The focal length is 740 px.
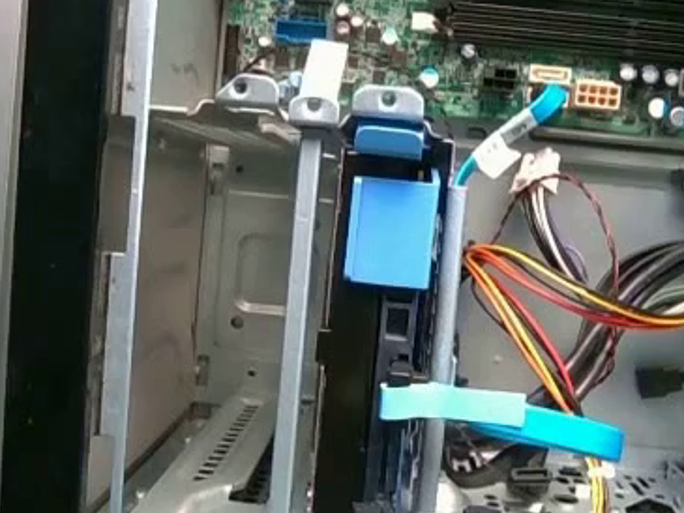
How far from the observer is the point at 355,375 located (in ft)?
0.616

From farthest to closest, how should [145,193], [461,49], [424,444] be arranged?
[461,49] → [145,193] → [424,444]

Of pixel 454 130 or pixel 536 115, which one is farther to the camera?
pixel 454 130

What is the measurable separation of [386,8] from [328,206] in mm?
155

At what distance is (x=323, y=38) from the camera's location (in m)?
0.310

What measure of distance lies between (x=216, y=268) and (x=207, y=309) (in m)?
0.019

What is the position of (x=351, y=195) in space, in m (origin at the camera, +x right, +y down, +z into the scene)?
(0.002, -0.015, 0.183)

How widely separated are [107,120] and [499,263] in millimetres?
154

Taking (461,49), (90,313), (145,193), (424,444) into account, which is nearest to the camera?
(90,313)

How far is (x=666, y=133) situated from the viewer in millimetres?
308

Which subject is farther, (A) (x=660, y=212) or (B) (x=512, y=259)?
(A) (x=660, y=212)

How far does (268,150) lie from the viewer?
332 mm

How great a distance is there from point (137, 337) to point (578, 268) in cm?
17.0

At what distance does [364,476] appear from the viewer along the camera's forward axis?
0.623 ft

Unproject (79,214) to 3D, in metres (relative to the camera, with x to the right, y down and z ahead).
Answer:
(-0.059, -0.009, 0.169)

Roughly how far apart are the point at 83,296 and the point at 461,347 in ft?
0.670

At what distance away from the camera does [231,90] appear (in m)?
0.180

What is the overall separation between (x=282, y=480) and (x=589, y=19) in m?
0.224

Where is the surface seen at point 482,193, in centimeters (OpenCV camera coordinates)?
(6.2, -2.8, 32.6)

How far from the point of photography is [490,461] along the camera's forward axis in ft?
0.903

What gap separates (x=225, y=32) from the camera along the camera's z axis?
313 millimetres

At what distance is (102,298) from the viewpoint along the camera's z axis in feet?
0.577

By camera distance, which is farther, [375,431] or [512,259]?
[512,259]
